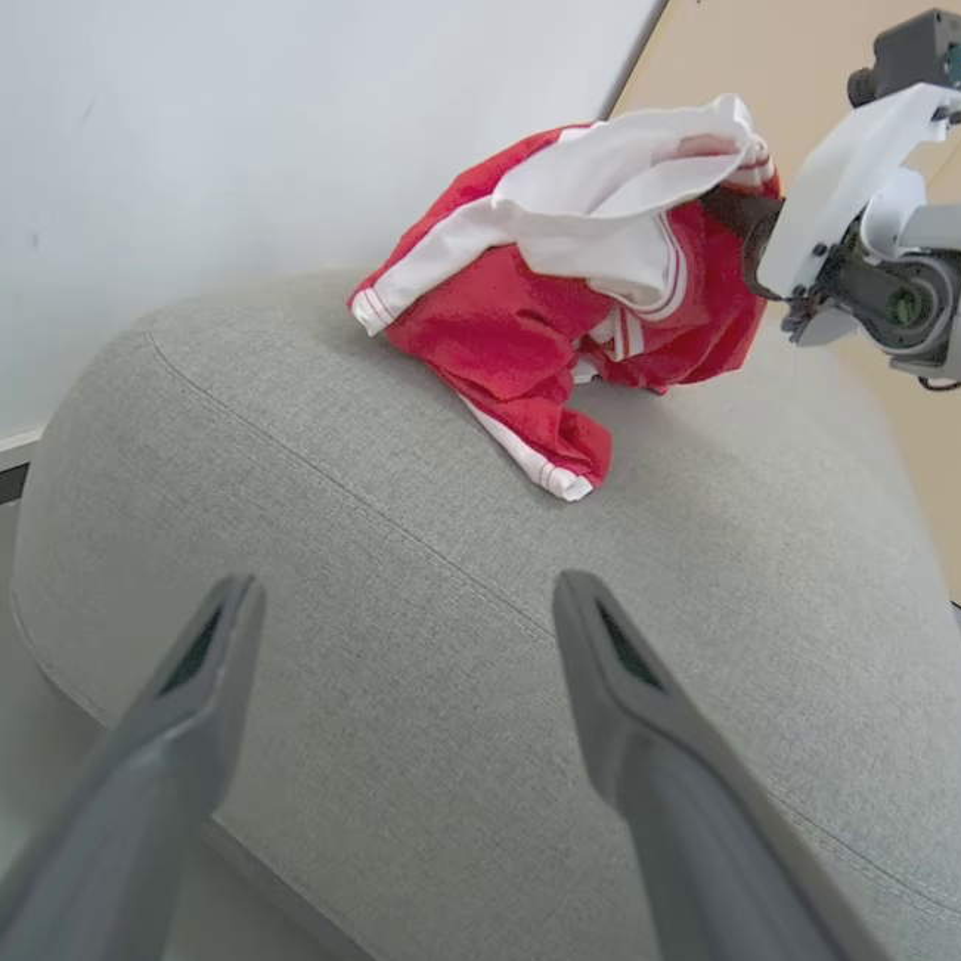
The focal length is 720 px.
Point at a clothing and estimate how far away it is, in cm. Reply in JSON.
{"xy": [567, 270], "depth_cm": 35.8}
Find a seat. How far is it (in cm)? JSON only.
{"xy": [479, 682], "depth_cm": 31.3}
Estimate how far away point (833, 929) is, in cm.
5.6
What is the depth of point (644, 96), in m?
1.361
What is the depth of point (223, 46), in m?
0.588
